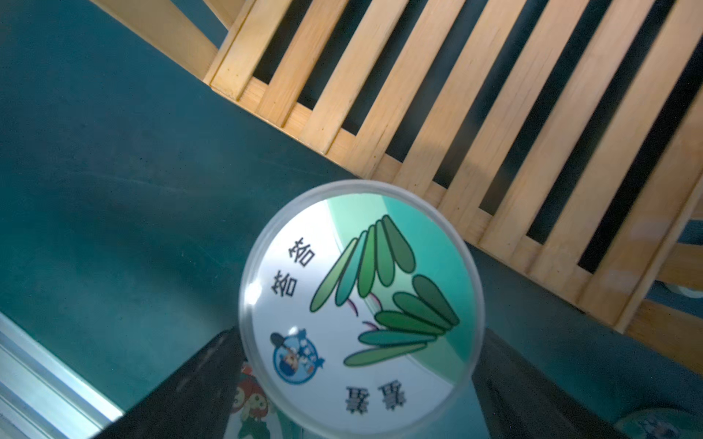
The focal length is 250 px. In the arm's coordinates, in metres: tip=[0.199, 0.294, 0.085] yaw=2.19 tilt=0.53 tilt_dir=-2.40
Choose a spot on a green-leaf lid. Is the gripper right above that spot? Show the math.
Green-leaf lid: at (361, 289)
Where the gripper would land: (353, 346)
Offset right in the image ≈ 0.003 m
Offset up in the image ≈ 0.023 m
Image right, in the arm's axes = (cos(yaw), sin(yaw)) = (cos(2.19), sin(2.19)) = (-0.580, 0.814)
Image up, in the arm's axes = (-sin(yaw), cos(yaw)) = (-0.814, -0.580)
Move = offset right · image right + offset up · image up = 0.003 · (-0.580, 0.814) + 0.023 · (-0.814, -0.580) = (-0.020, -0.011) m
New position = tip + move = (0.199, 0.294) + (-0.020, -0.011) = (0.179, 0.283) m
Length of the move = √((-0.020)² + (-0.011)²) = 0.023 m
Lined up (within 0.02 m)? 0.023 ≥ 0.02, so no
